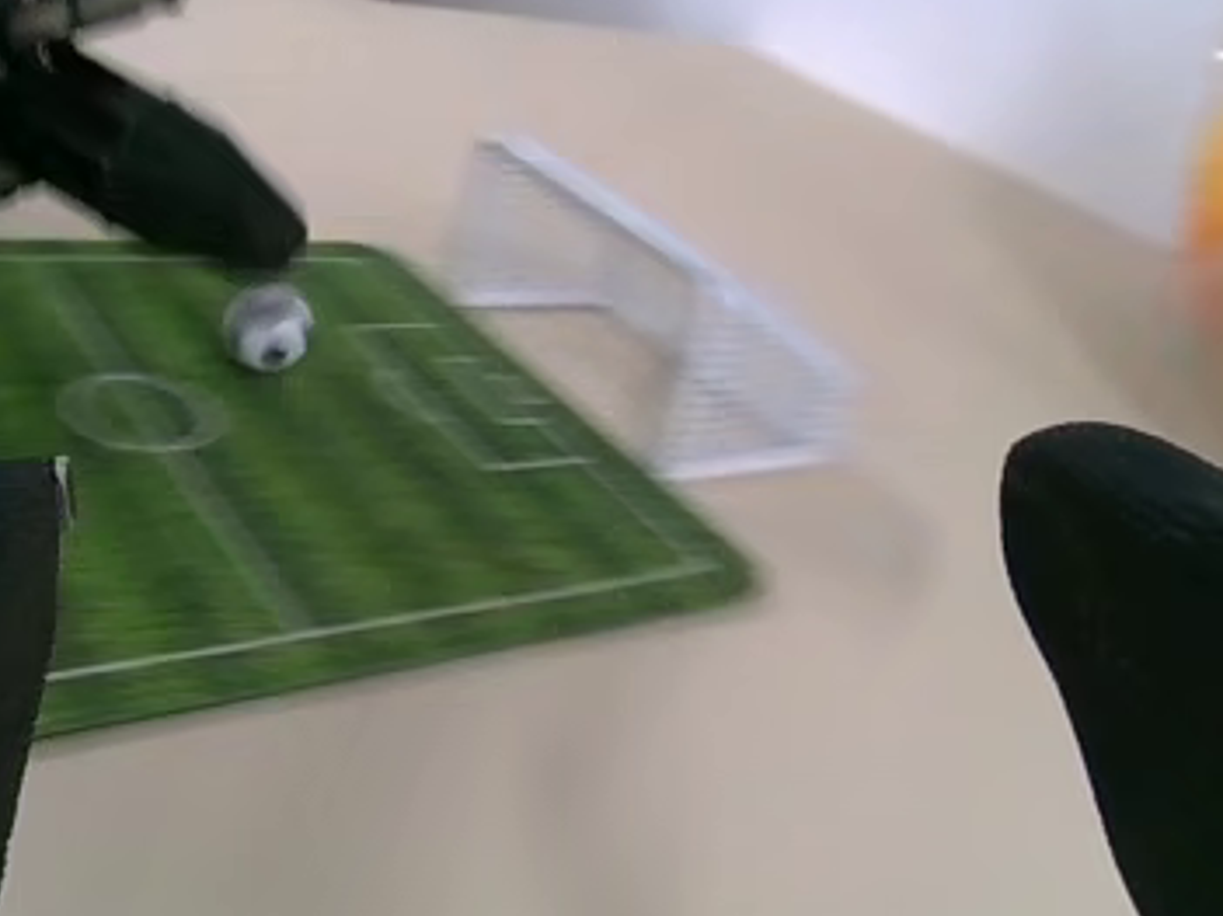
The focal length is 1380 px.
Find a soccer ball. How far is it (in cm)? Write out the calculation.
Location: (270, 329)
Endpoints: (221, 327), (311, 327)
Apparent size = 311 - 221 = 90 px
Physical size ~ 2.4 cm
Distance from the camera = focal length * physical size / apparent size = 1380 * 2.4 / 90 = 36.8 cm
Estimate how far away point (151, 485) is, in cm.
29.8
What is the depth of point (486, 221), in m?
0.50
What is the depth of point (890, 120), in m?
0.89
